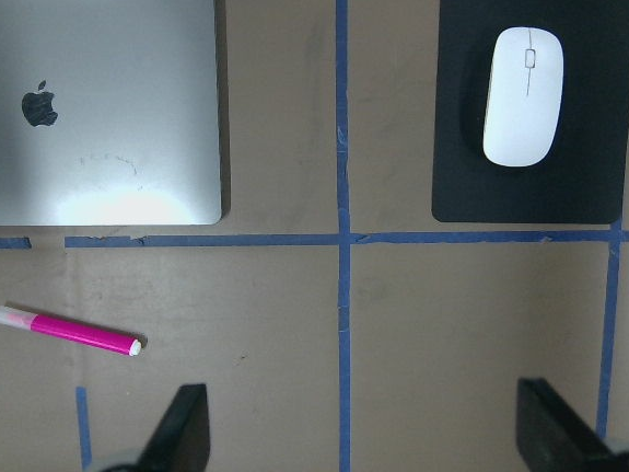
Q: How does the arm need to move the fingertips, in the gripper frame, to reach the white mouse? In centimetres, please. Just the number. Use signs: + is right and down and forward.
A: 15.0, -12.1, 26.3
